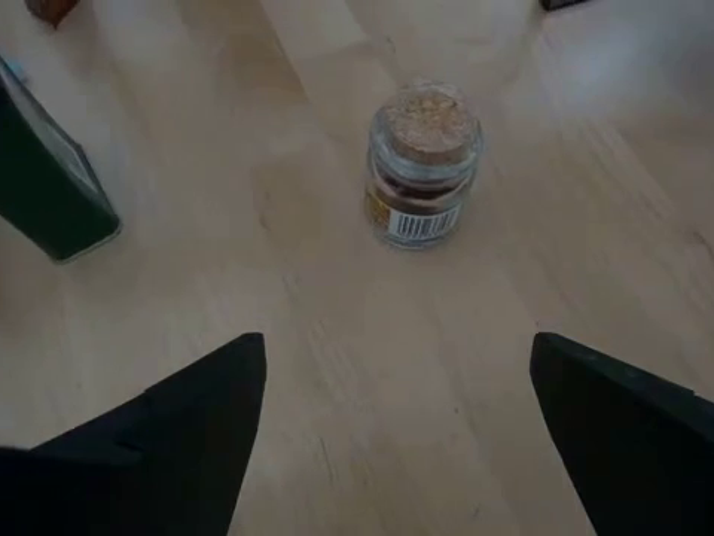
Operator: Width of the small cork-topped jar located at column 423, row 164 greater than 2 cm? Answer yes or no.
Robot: Yes.
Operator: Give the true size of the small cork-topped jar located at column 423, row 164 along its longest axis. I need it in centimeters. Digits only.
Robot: 6.3
